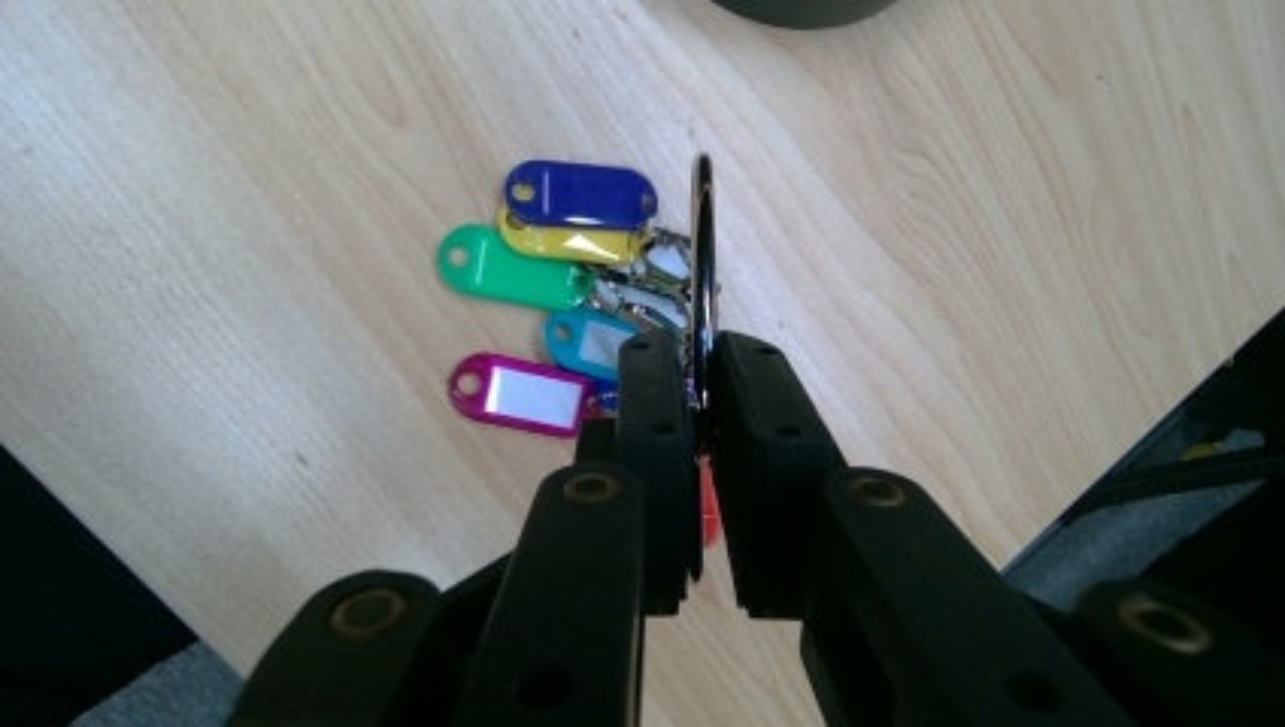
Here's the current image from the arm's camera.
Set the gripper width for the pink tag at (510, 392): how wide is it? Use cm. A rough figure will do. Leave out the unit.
2
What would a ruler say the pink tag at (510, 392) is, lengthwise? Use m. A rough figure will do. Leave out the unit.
0.04
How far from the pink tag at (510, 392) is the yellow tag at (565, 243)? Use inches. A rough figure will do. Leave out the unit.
2
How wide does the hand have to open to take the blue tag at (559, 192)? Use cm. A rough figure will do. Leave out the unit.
2
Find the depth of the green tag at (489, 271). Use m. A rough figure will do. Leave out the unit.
0.20
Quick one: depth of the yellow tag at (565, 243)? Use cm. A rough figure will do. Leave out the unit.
20
